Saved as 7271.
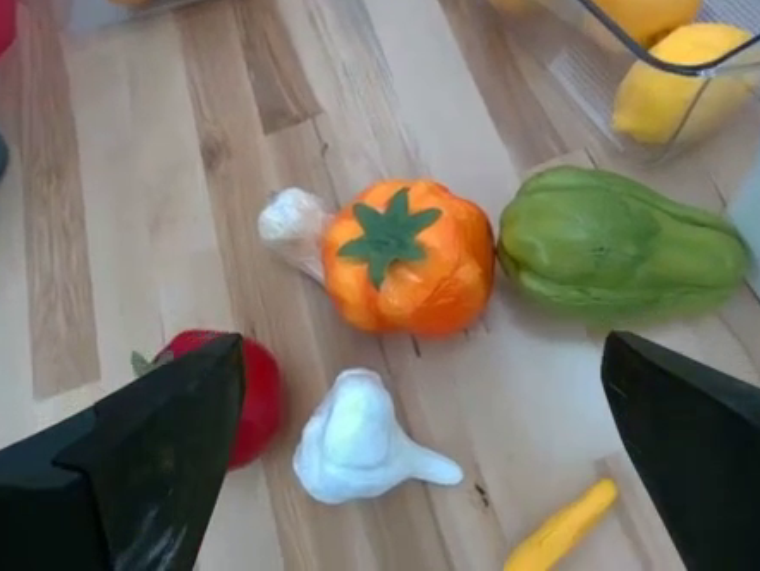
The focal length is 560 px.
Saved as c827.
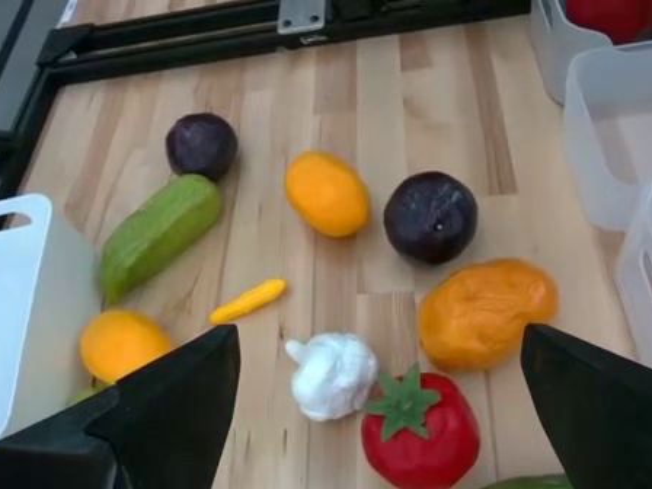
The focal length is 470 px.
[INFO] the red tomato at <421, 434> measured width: 6.6 cm
